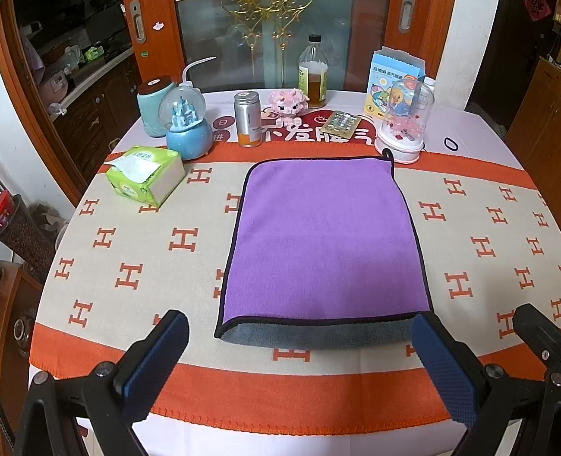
[INFO] camera-to-blue snow globe @ column 186, row 127 distance: 18.8 inches
[INFO] depth gap the bottle @ column 312, row 74 vs the domed ornament @ column 401, row 127: 3.9 inches
[INFO] pixel column 267, row 62 camera distance: 28.5 inches
[INFO] estimated depth of the purple towel @ column 324, row 238: 15.6 inches
[INFO] camera range to the tablecloth @ column 125, row 273: 14.8 inches
[INFO] camera-to-blue carton @ column 389, row 74 distance: 20.3 inches
